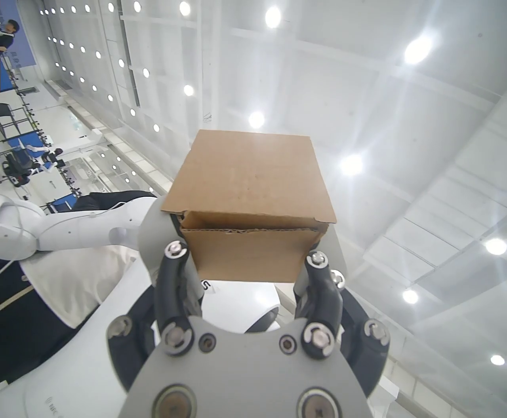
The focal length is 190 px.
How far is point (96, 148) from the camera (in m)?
6.325
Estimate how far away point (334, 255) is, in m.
0.096
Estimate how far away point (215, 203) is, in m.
0.094
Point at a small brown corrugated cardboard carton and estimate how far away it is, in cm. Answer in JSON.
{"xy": [248, 198], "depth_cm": 9.7}
